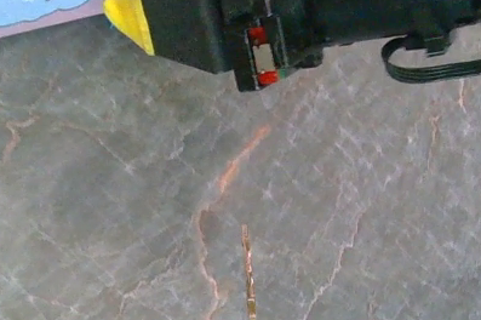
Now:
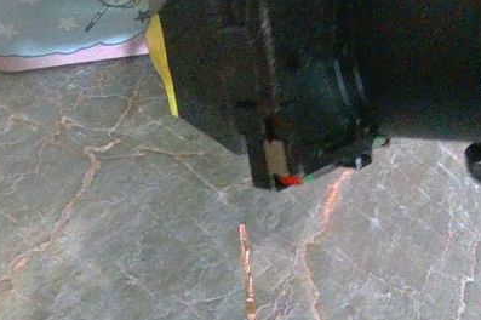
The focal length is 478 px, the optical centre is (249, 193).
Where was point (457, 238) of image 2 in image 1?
[343, 209]
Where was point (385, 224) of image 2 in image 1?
[277, 196]
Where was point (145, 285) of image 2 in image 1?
[55, 240]
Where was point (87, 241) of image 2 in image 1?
[6, 203]
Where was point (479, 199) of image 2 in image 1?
[369, 176]
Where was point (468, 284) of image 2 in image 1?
[346, 249]
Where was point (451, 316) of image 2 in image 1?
[326, 275]
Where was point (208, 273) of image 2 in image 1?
[111, 232]
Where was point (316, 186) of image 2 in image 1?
[217, 161]
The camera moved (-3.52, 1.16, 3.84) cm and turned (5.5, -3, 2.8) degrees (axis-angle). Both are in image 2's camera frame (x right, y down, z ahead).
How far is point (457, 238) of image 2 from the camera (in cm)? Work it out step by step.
In image 1: (343, 209)
Lens distortion: small
Without the rotation = (343, 209) rotated by (-5.5, 3, -2.8) degrees = (372, 250)
Shift in x = 372 - 457 = -85 px
Pixels from centre = 372 - 249 = 123 px
Depth = (focal length · move right - pixels from centre · move ahead) / shift = (478 · (-3.52) - 123 · 3.84) / (-85) = (-1682.56 - 472.32) / (-85) = -2154.88 / (-85) = 25.4 cm
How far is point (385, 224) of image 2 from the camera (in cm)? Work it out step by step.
In image 1: (277, 196)
Lens distortion: small
Without the rotation = (277, 196) rotated by (-5.5, 3, -2.8) degrees = (304, 240)
Shift in x = 304 - 385 = -81 px
Pixels from centre = 304 - 249 = 55 px
Depth = (focal length · move right - pixels from centre · move ahead) / shift = (478 · (-3.52) - 55 · 3.84) / (-81) = (-1682.56 - 211.2) / (-81) = -1893.76 / (-81) = 23.4 cm
